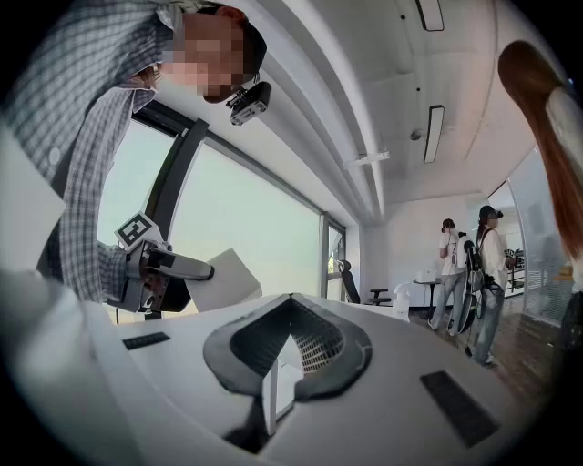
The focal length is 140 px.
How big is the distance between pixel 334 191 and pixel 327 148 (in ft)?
1.611

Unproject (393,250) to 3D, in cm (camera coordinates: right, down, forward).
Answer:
(239.6, 48.8, 279.7)

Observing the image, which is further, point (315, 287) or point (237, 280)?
point (315, 287)

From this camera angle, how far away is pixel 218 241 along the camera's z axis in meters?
0.818

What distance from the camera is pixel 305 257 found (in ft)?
5.148

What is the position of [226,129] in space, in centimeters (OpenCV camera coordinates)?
(-40.6, -62.2, 69.6)

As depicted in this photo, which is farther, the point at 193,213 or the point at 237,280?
the point at 193,213

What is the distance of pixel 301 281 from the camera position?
145.7 cm

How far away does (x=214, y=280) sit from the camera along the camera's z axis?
0.186m

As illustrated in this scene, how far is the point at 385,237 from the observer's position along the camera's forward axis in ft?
9.777

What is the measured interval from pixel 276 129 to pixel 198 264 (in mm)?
864

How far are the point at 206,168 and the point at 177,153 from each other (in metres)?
0.260

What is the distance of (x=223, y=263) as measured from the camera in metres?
0.206

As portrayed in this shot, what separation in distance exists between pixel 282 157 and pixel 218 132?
0.472m

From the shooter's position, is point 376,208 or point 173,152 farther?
point 376,208

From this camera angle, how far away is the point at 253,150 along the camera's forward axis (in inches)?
35.00

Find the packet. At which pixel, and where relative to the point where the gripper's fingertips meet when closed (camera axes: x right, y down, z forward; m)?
(224, 282), offset (-0.095, 0.026, 0.082)

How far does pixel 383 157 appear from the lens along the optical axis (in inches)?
38.72
